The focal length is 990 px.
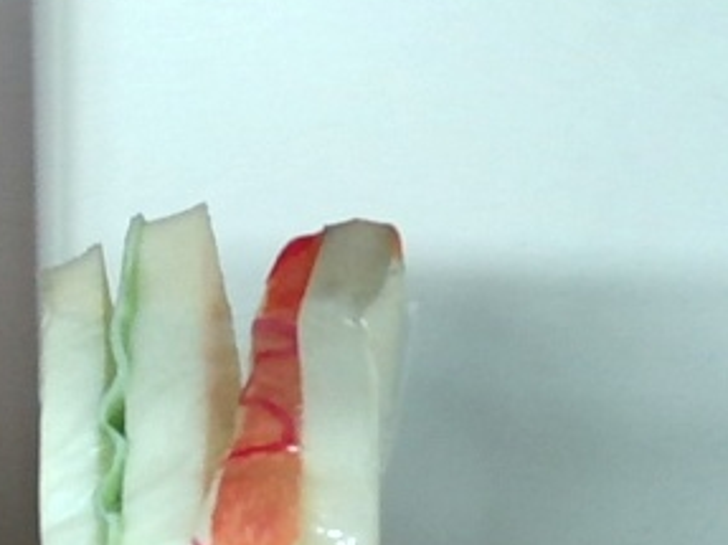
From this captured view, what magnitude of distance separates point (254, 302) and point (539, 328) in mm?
104

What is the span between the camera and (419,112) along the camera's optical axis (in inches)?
13.65

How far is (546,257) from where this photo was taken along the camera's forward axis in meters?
0.358

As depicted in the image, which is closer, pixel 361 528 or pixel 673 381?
pixel 361 528

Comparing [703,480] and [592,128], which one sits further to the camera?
[703,480]

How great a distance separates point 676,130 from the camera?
1.153ft

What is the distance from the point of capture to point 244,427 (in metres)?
0.122

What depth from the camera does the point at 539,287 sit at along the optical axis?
0.360 meters

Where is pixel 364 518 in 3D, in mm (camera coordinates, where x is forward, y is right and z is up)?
(116, 0, -30)

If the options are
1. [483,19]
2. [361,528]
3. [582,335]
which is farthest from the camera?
[582,335]

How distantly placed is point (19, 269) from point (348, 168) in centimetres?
12.5

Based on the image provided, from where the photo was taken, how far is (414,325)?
1.186 ft

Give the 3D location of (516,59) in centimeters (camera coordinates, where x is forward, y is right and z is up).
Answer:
(34.5, 5.1, 7.1)

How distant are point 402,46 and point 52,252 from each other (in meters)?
0.142

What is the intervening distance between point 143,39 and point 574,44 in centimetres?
14.5

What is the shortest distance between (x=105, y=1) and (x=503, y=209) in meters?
0.153

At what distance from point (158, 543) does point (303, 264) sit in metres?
0.047

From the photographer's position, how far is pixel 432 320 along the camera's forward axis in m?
0.361

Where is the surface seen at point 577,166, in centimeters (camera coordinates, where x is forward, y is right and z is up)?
(35.2, 7.3, 3.6)

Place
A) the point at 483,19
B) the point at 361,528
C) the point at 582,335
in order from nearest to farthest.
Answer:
the point at 361,528 → the point at 483,19 → the point at 582,335

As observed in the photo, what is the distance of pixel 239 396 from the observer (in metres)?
0.129

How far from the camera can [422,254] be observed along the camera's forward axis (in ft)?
1.169
